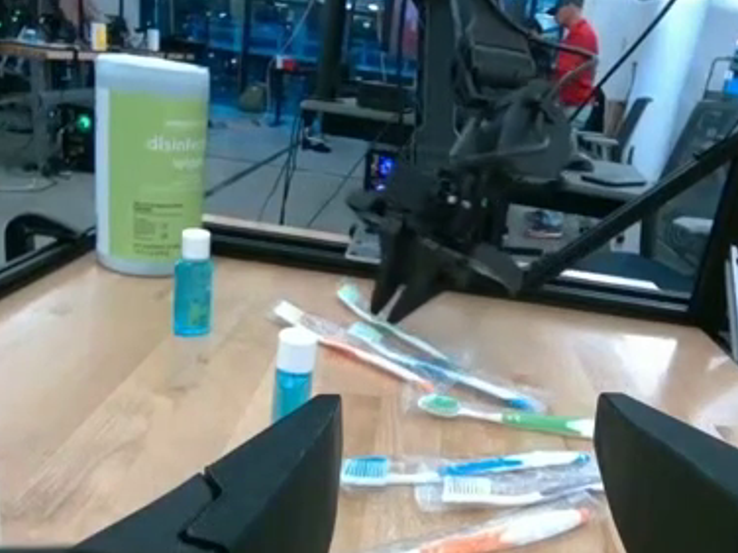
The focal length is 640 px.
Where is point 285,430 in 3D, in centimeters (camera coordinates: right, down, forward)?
(-1.2, 2.2, 8.9)

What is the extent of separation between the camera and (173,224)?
667mm

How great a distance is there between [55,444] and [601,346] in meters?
0.501

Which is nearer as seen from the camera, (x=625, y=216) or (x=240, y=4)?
(x=625, y=216)

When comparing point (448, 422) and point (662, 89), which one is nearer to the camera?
point (448, 422)

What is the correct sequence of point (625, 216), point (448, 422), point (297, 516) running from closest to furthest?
point (297, 516)
point (448, 422)
point (625, 216)

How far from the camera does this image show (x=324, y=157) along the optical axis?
4.928 ft

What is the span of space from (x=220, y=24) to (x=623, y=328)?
489.3 centimetres

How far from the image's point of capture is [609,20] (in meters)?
4.864

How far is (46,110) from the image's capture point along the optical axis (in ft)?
14.672

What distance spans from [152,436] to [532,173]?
1.098 ft

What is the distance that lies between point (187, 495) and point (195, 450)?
0.354 m

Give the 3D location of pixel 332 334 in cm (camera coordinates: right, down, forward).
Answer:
(-3.3, 5.4, 59.1)

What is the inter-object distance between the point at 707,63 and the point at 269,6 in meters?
3.262

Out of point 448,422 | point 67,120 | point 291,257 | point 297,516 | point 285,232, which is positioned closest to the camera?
point 297,516

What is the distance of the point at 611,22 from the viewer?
4861mm

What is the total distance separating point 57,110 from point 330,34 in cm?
388.8

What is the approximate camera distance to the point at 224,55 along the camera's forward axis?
5.016m

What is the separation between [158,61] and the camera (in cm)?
64.1

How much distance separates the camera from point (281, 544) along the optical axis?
7.3 centimetres

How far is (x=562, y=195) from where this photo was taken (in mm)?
1263

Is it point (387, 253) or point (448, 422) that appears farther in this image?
point (387, 253)

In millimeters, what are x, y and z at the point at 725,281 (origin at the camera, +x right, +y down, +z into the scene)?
(415, 6, 714)
